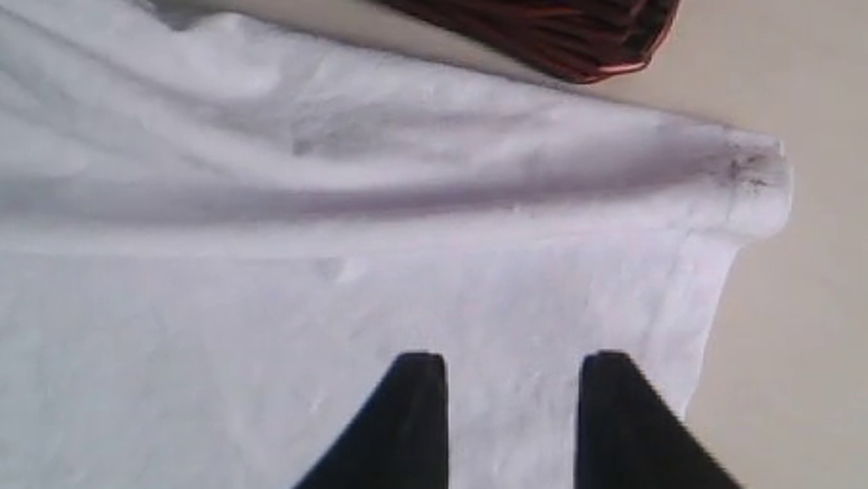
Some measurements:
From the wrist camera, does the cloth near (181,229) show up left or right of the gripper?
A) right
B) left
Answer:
B
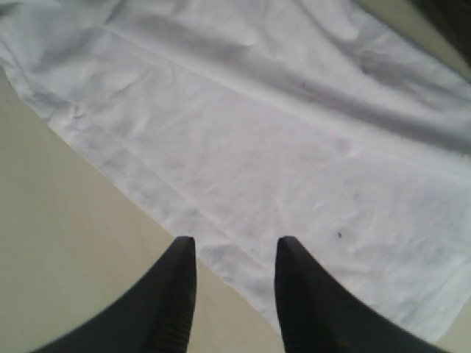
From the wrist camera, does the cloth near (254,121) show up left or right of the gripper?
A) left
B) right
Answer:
B
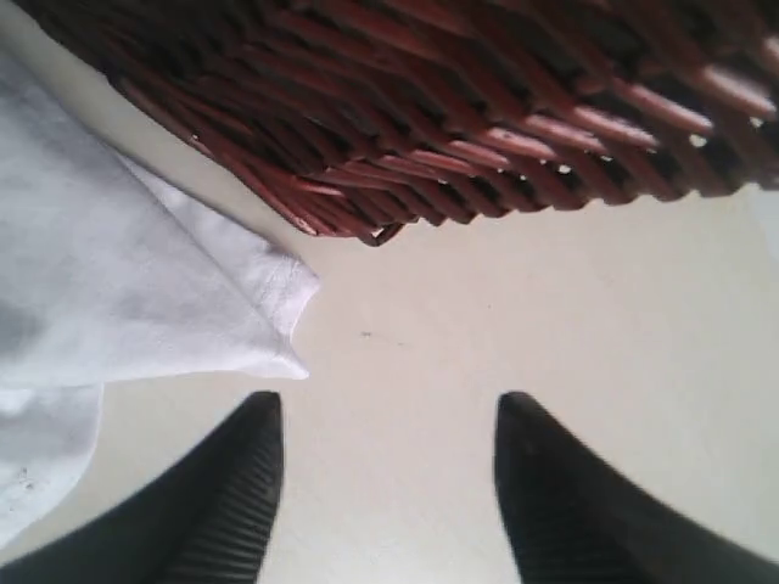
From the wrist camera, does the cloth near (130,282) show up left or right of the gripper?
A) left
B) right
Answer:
A
